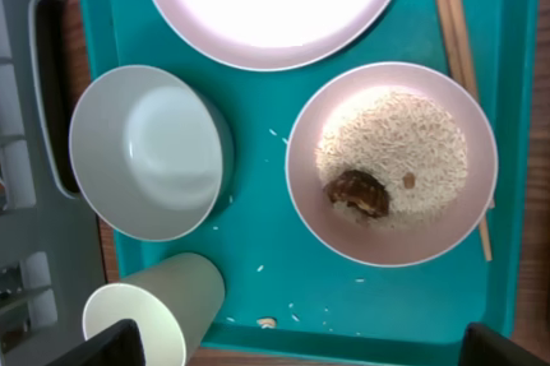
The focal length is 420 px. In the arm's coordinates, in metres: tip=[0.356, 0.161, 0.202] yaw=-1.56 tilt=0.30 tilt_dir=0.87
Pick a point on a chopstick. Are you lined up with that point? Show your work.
Chopstick: at (460, 58)
Where the gripper would land: (364, 185)
Gap right in the image ≈ 0.053 m
Gap up in the image ≈ 0.079 m
Image right, in the arm's axes = (cos(yaw), sin(yaw)) = (cos(-1.56), sin(-1.56)) = (0.011, -1.000)
Image up, in the arm's axes = (-sin(yaw), cos(yaw)) = (1.000, 0.011)
Move = gap right × image right + gap up × image up = 0.053 × (0.011, -1.000) + 0.079 × (1.000, 0.011) = (0.080, -0.052) m
Goal = tip + move = (0.356, 0.161) + (0.080, -0.052) = (0.436, 0.109) m
Distance to move = √(0.080² + (-0.052)²) = 0.095 m
Lined up (within 0.02 m)? 0.095 ≥ 0.02, so no
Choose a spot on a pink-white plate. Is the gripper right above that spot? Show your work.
Pink-white plate: at (267, 15)
Where the gripper would land: (364, 185)
Gap right in the image ≈ -0.073 m
Gap up in the image ≈ 0.108 m
Image right, in the arm's axes = (cos(yaw), sin(yaw)) = (cos(-1.56), sin(-1.56)) = (0.011, -1.000)
Image up, in the arm's axes = (-sin(yaw), cos(yaw)) = (1.000, 0.011)
Move = gap right × image right + gap up × image up = -0.073 × (0.011, -1.000) + 0.108 × (1.000, 0.011) = (0.107, 0.074) m
Goal = tip + move = (0.356, 0.161) + (0.107, 0.074) = (0.463, 0.235) m
Distance to move = √(0.107² + 0.074²) = 0.130 m
Lined up (within 0.02 m)? 0.130 ≥ 0.02, so no
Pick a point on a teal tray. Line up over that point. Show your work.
Teal tray: at (388, 320)
Where the gripper would land: (364, 185)
Gap right in the image ≈ 0.020 m
Gap up in the image ≈ -0.107 m
Image right, in the arm's axes = (cos(yaw), sin(yaw)) = (cos(-1.56), sin(-1.56)) = (0.011, -1.000)
Image up, in the arm's axes = (-sin(yaw), cos(yaw)) = (1.000, 0.011)
Move = gap right × image right + gap up × image up = 0.020 × (0.011, -1.000) + (-0.107) × (1.000, 0.011) = (-0.107, -0.021) m
Goal = tip + move = (0.356, 0.161) + (-0.107, -0.021) = (0.249, 0.140) m
Distance to move = √((-0.107)² + (-0.021)²) = 0.109 m
Lined up to begin with (within 0.02 m)? 0.109 ≥ 0.02, so no
